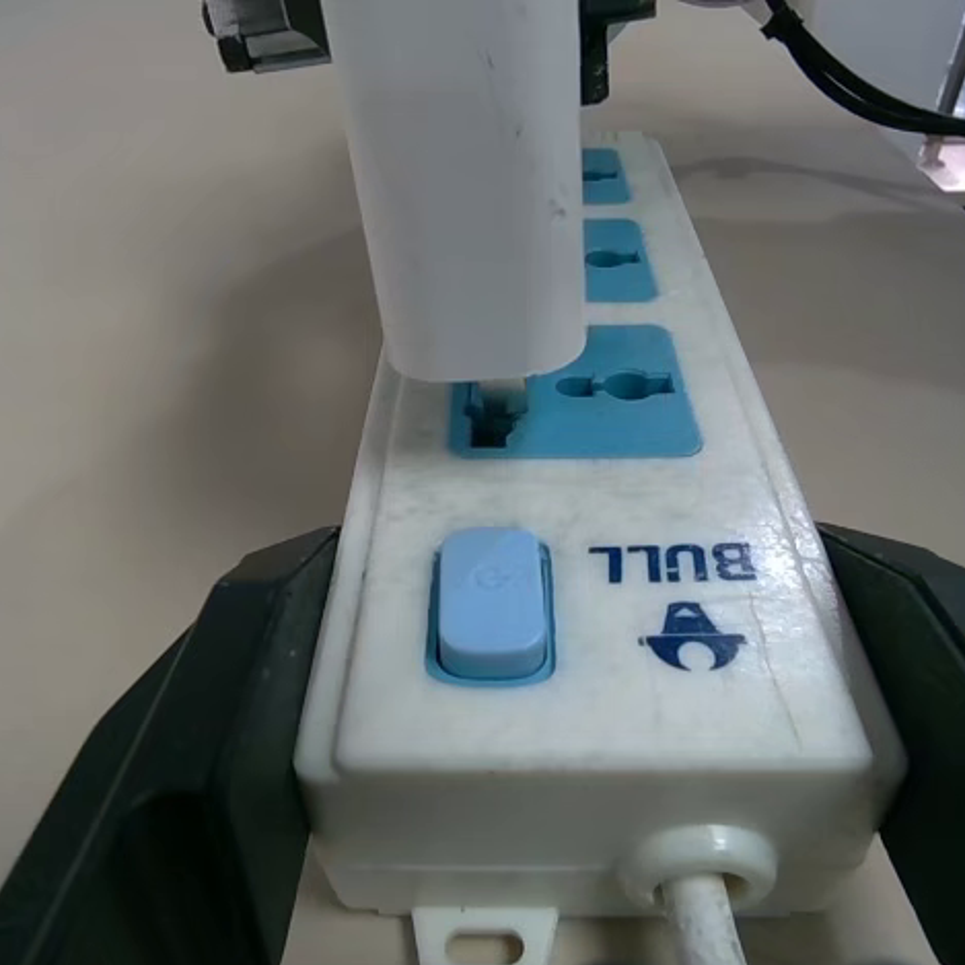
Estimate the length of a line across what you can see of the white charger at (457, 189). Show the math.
Actual span ≈ 2.2 cm
Endpoints: (356, 192), (580, 187)
Span in the image = √((580 − 356)² + (192 − 187)²) = 224 px
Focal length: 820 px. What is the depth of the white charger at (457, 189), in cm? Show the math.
Depth = focal length × actual span ÷ span in the image = 820 × 2.2 ÷ 224 = 8.1 cm
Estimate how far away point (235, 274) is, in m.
0.21
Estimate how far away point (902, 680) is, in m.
0.07
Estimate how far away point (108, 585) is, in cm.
12.8
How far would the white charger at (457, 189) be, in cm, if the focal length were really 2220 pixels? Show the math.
Depth = focal length × actual span ÷ span in the image = 2220 × 2.2 ÷ 224 = 21.8 cm
